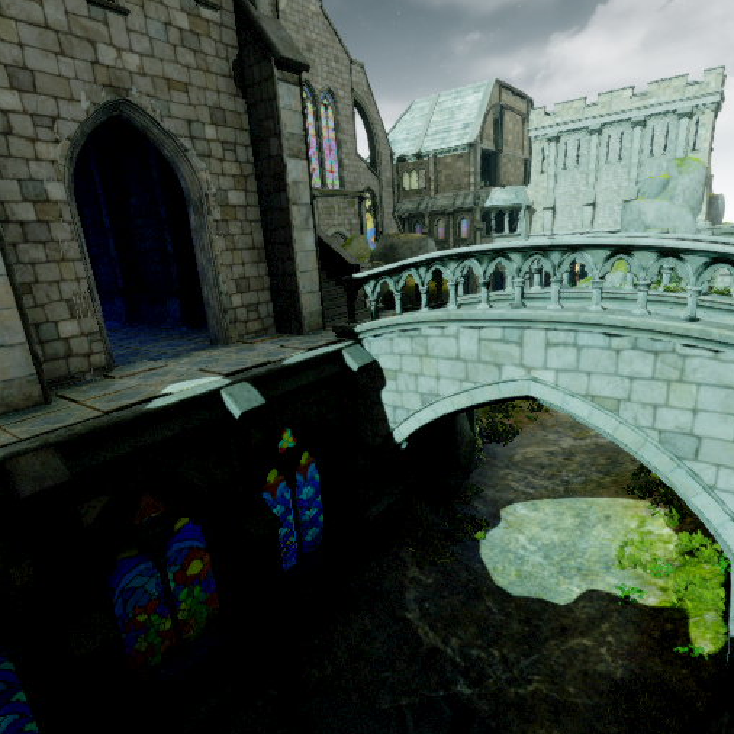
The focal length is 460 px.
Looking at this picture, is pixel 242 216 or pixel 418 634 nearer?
pixel 418 634

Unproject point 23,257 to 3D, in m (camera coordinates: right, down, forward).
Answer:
(-5.81, -1.83, 8.01)

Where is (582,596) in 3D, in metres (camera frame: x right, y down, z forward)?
(5.05, 5.41, 10.59)

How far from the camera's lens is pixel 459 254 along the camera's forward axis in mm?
9178

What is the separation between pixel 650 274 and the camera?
24.2ft

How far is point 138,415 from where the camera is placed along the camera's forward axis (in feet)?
22.4

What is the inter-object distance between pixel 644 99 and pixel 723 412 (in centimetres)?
4069

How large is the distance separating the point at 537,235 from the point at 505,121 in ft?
44.1

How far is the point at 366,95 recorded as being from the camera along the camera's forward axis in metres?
38.0

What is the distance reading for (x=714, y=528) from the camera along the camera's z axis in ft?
24.5

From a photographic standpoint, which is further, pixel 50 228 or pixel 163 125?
pixel 163 125

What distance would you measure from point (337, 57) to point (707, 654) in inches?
1560

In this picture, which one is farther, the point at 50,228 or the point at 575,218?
the point at 575,218

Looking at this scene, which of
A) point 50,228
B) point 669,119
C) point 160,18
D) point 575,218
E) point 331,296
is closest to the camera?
point 50,228

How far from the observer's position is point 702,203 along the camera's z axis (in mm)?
36516

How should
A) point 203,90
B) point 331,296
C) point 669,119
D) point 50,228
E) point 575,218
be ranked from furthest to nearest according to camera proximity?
point 575,218 → point 669,119 → point 331,296 → point 203,90 → point 50,228

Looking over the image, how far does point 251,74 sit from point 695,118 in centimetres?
3900

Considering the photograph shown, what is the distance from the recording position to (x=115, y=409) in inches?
273

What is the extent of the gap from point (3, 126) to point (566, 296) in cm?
1113

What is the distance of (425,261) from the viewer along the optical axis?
380 inches

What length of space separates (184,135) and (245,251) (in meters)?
2.68

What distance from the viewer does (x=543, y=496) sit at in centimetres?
1459

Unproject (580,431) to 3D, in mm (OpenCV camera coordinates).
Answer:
(9123, 2795, 19622)
